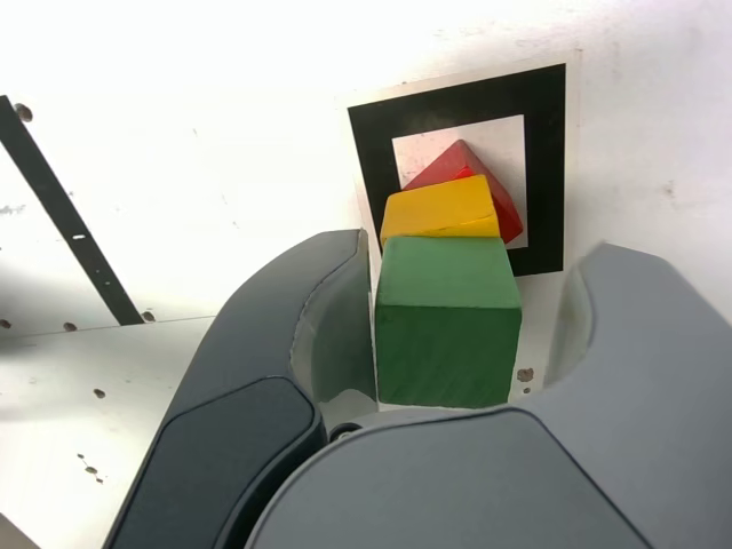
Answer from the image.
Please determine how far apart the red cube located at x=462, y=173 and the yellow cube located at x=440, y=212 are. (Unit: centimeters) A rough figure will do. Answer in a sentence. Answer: A straight line from the red cube located at x=462, y=173 to the yellow cube located at x=440, y=212 would be 4 cm long.
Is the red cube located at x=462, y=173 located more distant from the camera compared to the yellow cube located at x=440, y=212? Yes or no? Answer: yes
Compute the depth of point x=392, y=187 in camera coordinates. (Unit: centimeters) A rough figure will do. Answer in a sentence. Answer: Relative to the camera, point x=392, y=187 sits at a depth of 23 cm.
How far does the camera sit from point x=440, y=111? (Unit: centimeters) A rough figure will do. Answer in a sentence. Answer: In camera coordinates, point x=440, y=111 has a depth of 21 cm.
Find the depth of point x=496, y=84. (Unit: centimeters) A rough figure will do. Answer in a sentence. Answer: The z-distance from the camera to point x=496, y=84 is 20 cm.
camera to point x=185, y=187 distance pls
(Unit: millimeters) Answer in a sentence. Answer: Point x=185, y=187 lies at roughly 243 mm from the camera.
